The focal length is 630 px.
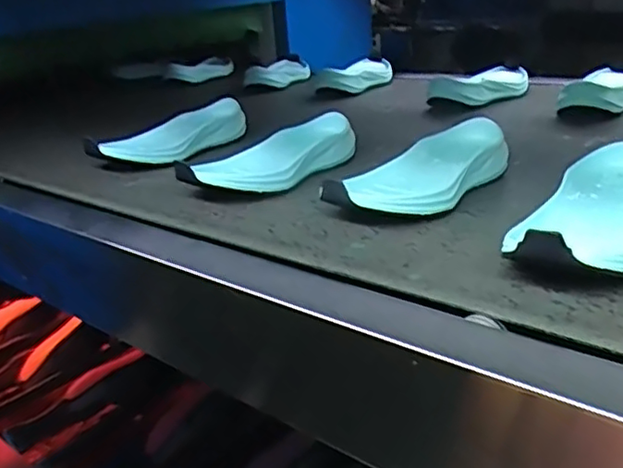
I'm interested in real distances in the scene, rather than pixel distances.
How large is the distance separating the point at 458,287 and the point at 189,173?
0.929 feet

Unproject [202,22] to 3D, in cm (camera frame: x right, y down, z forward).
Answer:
(-22.6, -44.0, 131.0)

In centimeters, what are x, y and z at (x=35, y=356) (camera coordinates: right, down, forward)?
(-53.1, 23.6, 121.3)

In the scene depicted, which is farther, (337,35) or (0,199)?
(337,35)

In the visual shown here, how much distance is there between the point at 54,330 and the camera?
4.121 ft

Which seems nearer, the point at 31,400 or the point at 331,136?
the point at 331,136

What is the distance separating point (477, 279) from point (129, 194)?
0.35 meters

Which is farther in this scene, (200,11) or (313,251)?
(200,11)

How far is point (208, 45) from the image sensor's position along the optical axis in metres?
1.39

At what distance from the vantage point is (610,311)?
34.9 cm

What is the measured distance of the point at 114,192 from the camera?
0.60 m

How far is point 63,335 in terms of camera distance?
125.6 centimetres

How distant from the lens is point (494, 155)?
56.7 cm

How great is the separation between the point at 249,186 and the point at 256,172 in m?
0.03

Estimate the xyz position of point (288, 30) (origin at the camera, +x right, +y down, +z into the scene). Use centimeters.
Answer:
(-4.8, -42.8, 132.1)

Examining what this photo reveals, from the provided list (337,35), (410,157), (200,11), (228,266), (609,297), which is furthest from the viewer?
(337,35)

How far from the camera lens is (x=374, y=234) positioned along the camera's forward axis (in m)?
0.48

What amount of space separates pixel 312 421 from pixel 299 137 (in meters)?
0.29

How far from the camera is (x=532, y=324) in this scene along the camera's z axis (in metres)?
0.35

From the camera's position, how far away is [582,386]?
0.29m

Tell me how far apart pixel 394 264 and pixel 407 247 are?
32 millimetres

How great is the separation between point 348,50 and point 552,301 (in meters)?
1.18

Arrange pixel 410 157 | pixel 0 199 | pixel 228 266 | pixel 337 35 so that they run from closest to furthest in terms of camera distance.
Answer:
pixel 228 266 → pixel 410 157 → pixel 0 199 → pixel 337 35
